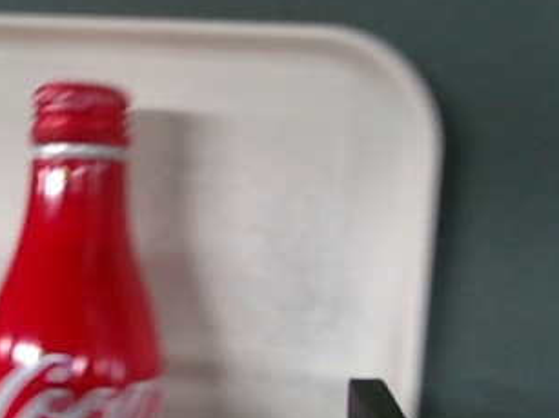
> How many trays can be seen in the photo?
One
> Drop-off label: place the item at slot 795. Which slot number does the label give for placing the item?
795
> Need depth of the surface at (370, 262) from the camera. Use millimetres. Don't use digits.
Two hundred twenty-four millimetres
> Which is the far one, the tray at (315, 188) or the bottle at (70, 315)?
The tray
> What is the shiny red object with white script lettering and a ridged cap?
A bottle
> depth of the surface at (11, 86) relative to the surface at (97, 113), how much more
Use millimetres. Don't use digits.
Forty-three millimetres
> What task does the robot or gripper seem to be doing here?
It seems to be picking up or placing an item on a surface.
